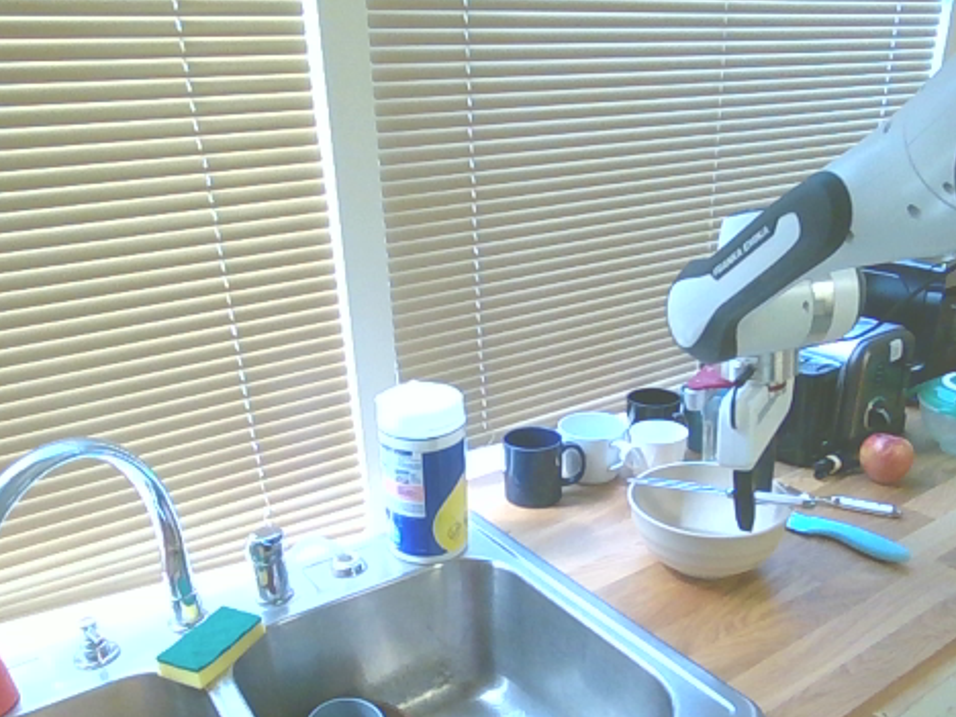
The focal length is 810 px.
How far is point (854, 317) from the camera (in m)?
0.74
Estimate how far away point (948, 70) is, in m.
0.48
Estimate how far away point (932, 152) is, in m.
0.49
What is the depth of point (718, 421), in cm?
83.1
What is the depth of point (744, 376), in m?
0.83
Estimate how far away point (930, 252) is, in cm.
56.0
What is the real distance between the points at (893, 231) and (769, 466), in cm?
45.3
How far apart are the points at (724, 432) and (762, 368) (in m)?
0.08
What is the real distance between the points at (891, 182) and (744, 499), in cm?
42.8
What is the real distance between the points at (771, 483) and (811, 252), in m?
0.44
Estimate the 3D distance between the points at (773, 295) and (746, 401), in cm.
18.7
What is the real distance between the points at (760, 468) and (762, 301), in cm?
35.7
